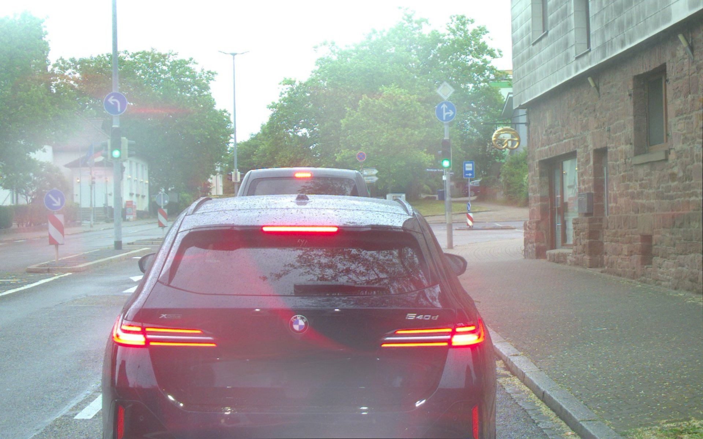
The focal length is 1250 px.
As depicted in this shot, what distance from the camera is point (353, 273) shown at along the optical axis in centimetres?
532

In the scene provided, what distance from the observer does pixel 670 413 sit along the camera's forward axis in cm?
825

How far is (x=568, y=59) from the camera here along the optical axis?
22779mm

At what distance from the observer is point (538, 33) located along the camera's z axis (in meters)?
25.6

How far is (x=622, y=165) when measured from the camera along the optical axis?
2036cm

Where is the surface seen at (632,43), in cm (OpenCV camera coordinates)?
(423, -255, 1871)

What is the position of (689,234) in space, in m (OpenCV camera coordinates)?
(4.50, 0.26, 16.58)

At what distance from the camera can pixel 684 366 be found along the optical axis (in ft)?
33.7

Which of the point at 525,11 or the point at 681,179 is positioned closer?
the point at 681,179

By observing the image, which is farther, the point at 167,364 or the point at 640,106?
the point at 640,106

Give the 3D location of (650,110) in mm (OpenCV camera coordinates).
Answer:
(4562, -1580, 19012)

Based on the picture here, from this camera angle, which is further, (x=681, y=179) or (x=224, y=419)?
(x=681, y=179)

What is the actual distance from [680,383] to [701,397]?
697 mm

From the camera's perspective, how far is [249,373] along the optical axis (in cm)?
531

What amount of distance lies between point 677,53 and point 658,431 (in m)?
10.6

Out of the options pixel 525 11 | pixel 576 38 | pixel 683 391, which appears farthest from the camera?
pixel 525 11

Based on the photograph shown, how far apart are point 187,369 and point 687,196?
42.2 feet

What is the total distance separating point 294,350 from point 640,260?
572 inches

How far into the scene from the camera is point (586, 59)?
848 inches

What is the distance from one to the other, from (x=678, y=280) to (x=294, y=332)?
12.8m

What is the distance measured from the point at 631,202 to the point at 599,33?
3.38 meters

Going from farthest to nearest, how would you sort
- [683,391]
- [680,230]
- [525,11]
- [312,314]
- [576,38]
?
1. [525,11]
2. [576,38]
3. [680,230]
4. [683,391]
5. [312,314]

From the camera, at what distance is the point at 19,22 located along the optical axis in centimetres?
5906
